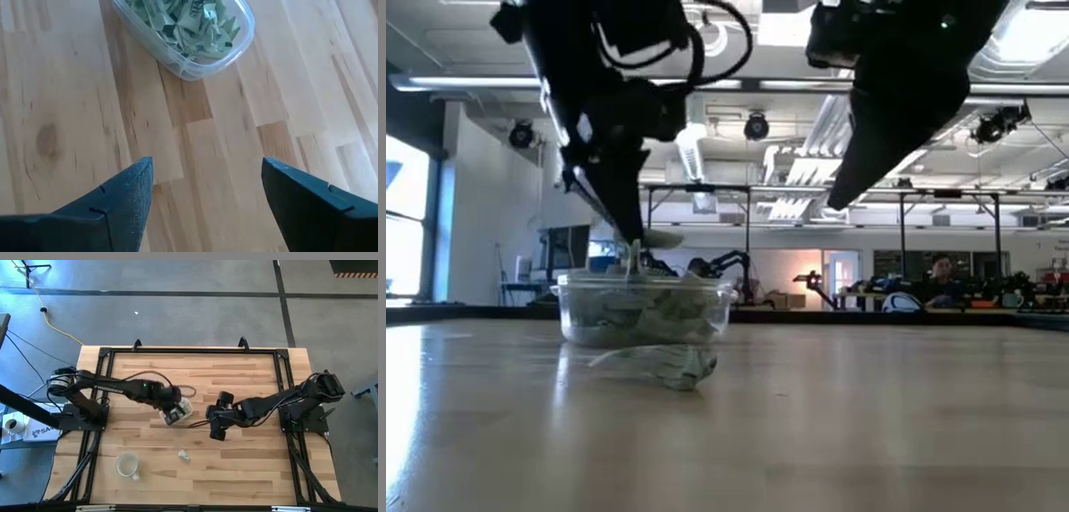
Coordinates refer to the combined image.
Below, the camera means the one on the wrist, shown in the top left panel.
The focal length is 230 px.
What advance is still needed to bring the fingertips level with the tub at (192, 35)? Measure in centimeters. Tell me briefly.
Close to 11.8cm.
How much should the hand move in the plane at right angles to the fingers to point right at the tub at (192, 35)? Measure in centimeters. Tell me briefly.
Move the gripper 0.6cm left and 6.1cm up.
